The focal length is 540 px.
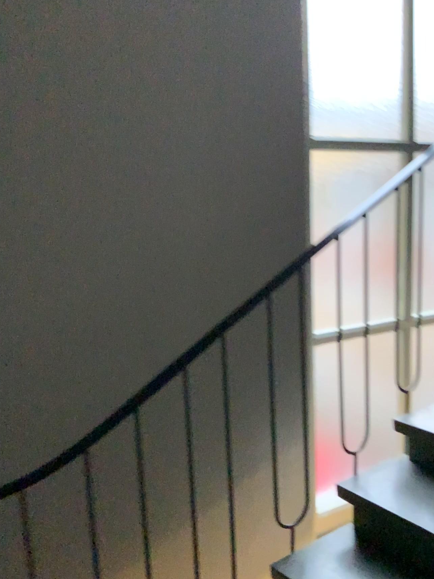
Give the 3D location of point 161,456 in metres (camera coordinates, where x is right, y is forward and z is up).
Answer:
(-0.19, 1.88, -0.58)

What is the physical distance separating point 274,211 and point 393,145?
3.10 feet

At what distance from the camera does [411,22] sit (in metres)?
2.53

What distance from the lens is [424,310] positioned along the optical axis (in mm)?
2798

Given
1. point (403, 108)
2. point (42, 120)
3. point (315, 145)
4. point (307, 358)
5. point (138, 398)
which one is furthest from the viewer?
point (403, 108)

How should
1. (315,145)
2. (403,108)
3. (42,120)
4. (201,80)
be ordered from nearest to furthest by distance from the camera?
(42,120) < (201,80) < (315,145) < (403,108)

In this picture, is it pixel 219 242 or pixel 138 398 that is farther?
pixel 219 242

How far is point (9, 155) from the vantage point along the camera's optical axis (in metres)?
1.52

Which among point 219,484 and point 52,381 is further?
point 219,484

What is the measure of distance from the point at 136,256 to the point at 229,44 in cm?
79

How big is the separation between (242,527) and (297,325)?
81cm

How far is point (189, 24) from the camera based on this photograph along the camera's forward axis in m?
1.76

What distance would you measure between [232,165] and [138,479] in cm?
108

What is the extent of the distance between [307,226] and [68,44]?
115cm

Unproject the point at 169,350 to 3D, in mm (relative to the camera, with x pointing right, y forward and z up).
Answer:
(-163, 1845, -209)

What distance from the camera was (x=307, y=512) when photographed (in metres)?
2.14

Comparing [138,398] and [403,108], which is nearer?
[138,398]

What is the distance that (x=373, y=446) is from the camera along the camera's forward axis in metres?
2.64

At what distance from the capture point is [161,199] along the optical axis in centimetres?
177

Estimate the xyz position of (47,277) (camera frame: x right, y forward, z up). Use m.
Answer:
(-0.50, 1.61, 0.04)

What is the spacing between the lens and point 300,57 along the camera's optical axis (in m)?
2.02

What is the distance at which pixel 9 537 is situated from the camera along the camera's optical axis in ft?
5.39

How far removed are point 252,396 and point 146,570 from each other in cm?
76
